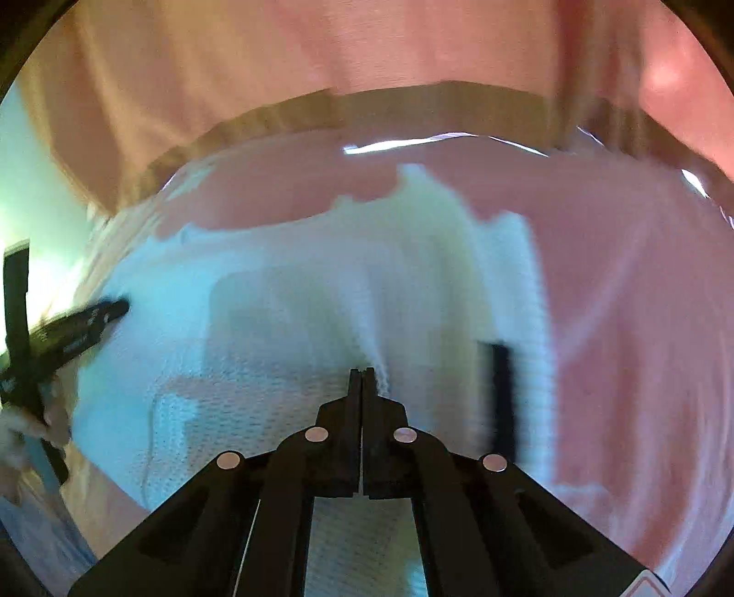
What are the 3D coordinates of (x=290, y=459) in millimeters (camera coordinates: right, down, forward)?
(-21, 42, 68)

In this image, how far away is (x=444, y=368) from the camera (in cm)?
13.8

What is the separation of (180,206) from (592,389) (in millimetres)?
543

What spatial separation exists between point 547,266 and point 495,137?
202 millimetres

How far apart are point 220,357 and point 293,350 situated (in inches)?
2.11

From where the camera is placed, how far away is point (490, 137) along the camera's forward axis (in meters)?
0.275

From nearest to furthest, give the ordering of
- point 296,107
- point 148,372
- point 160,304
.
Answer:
point 148,372
point 160,304
point 296,107

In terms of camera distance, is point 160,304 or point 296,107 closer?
point 160,304

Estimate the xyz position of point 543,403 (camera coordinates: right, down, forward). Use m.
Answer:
(0.091, 0.050, 0.121)

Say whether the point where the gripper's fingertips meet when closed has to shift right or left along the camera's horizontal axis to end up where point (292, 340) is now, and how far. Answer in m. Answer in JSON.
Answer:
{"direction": "left", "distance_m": 0.045}

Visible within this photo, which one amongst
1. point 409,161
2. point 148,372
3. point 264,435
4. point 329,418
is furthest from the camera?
point 409,161

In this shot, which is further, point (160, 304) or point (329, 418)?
point (160, 304)

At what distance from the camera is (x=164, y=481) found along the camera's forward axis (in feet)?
0.382

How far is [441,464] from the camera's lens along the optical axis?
6.7 centimetres

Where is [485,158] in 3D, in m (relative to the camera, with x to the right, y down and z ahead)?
(0.125, -0.156, 0.255)

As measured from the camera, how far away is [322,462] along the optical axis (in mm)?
73

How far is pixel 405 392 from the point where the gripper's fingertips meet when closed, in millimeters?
19

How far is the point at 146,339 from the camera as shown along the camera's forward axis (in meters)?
0.188

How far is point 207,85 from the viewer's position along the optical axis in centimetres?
28.8

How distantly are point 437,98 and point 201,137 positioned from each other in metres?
0.410

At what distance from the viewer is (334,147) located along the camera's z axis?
1.095 ft

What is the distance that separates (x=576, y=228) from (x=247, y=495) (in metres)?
0.263

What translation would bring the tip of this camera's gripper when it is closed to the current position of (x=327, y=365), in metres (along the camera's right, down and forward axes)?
(-0.022, -0.005, 0.020)

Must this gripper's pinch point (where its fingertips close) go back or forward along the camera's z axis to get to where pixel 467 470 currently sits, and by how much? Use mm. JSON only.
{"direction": "back", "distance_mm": 59}

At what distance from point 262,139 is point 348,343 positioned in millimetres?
413

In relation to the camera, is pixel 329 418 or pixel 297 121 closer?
pixel 329 418

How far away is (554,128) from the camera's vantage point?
227 mm
